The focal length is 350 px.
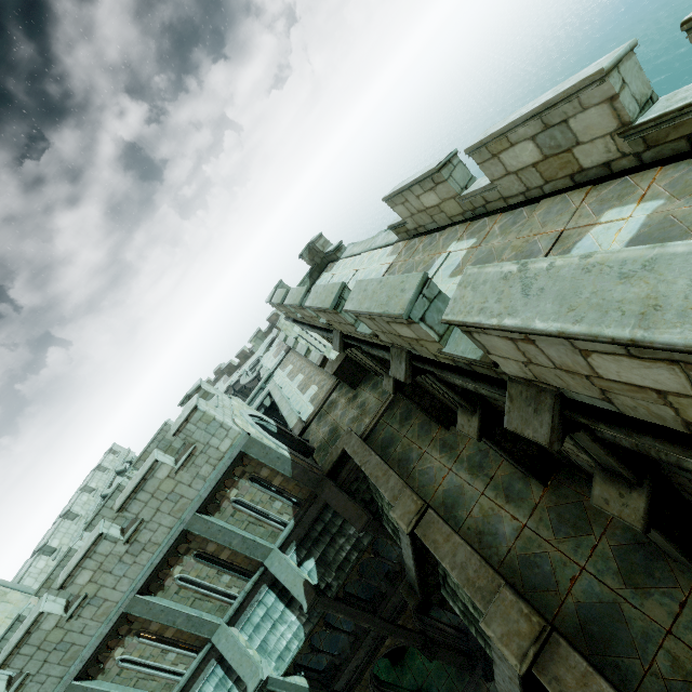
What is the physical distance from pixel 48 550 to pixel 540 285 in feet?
88.4

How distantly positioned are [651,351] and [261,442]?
11.9 m

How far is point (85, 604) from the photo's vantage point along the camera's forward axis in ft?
36.4

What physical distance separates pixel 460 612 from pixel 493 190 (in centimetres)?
1009

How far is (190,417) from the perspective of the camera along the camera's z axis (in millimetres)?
11484

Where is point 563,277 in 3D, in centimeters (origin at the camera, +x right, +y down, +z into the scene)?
(157, -50, 250)

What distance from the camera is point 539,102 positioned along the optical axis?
4.84 m

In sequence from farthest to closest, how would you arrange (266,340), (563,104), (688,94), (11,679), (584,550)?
(266,340) > (11,679) > (584,550) > (563,104) > (688,94)

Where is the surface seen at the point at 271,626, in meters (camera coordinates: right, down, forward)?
(-2.76, 10.47, 12.91)

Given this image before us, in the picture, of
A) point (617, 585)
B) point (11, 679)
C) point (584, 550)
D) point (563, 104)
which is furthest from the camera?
point (11, 679)

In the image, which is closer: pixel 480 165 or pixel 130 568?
pixel 480 165

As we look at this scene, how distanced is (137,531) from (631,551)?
519 inches

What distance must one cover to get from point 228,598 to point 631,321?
15.8 meters

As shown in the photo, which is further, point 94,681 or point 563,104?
point 94,681

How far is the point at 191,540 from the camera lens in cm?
1222

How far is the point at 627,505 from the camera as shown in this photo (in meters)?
4.28

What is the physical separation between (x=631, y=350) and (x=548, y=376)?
116 cm

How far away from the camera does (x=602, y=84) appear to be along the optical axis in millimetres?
4039

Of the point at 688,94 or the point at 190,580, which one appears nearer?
the point at 688,94

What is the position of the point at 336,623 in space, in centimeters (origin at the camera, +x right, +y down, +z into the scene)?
(-43, 1284, 1602)

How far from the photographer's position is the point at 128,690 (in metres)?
12.0

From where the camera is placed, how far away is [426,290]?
14.4 feet

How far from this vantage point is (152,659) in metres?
12.3
